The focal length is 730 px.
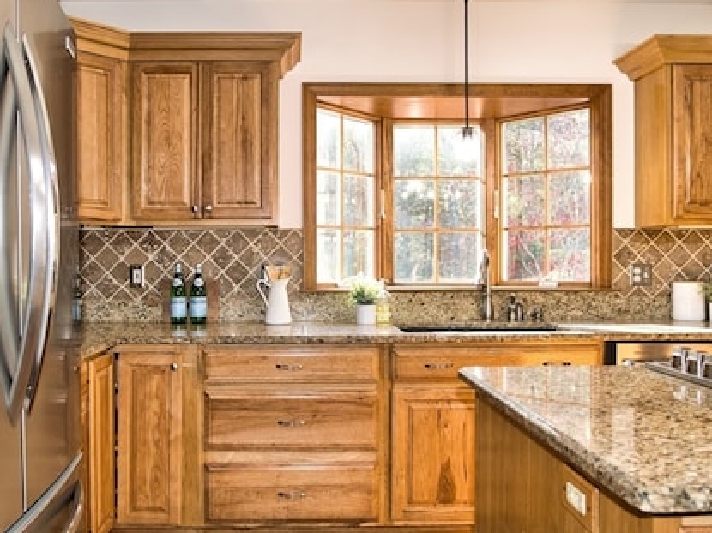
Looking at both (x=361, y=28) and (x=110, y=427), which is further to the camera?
(x=361, y=28)

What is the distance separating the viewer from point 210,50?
132 inches

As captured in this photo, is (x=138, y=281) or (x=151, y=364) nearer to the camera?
(x=151, y=364)

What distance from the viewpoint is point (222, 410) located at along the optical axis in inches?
122

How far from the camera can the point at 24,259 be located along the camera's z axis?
3.93ft

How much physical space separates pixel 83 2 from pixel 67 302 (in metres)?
2.72

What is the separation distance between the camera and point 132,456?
306 cm

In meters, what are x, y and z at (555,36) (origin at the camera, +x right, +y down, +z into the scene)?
(1.05, -1.22, 3.90)

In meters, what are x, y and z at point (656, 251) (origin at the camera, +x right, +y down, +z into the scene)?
(1.59, -0.08, 3.95)

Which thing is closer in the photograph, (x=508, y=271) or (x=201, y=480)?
(x=201, y=480)

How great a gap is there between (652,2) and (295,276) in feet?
7.80

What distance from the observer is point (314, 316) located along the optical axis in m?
3.79

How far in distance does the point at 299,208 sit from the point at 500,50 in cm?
135

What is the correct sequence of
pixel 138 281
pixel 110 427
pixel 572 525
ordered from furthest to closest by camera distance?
pixel 138 281 > pixel 110 427 > pixel 572 525

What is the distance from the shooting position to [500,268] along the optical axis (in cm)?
407

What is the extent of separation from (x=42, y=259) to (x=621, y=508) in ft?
3.39

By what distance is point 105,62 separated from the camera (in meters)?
3.25

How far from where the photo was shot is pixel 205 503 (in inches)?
122

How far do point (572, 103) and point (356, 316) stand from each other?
5.39 feet

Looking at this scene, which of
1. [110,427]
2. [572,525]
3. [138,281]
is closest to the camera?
[572,525]

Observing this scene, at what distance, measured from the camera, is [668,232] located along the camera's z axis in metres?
3.96

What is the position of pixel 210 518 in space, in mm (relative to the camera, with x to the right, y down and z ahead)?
(-627, 1081, 3087)

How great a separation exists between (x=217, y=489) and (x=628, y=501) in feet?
7.69
